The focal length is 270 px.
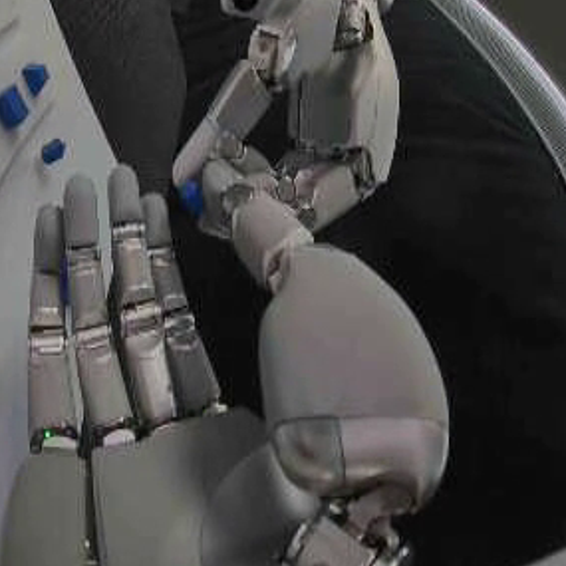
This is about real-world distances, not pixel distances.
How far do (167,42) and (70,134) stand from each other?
420 millimetres

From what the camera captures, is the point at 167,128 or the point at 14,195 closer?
the point at 14,195

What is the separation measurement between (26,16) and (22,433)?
0.881 ft

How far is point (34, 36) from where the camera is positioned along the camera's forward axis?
11.3 centimetres

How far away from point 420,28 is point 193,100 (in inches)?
63.13

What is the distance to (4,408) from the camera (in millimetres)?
107

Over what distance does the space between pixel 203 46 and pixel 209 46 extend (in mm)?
37

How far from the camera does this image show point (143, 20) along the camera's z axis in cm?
32.7

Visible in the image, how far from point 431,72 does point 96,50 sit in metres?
1.630

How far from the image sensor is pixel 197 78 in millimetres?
1097

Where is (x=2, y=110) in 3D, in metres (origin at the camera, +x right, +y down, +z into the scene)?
(-0.175, -0.089, 0.091)

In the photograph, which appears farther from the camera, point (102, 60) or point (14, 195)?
point (102, 60)

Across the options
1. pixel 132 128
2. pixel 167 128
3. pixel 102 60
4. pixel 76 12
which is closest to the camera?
pixel 76 12

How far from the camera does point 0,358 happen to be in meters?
0.108

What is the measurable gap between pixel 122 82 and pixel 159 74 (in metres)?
0.177

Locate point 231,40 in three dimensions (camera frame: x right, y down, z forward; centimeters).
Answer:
(-24.3, -108.5, 122.2)

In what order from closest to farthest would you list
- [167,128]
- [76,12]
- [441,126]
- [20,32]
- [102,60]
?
[20,32], [76,12], [102,60], [167,128], [441,126]

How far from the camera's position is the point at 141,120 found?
347 millimetres

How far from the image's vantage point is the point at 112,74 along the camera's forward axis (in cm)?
25.0

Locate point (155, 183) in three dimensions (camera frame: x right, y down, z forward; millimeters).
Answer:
(-215, -137, 407)

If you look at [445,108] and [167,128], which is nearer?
[167,128]

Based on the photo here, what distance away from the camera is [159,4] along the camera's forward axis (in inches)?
15.32

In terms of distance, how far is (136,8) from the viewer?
294mm
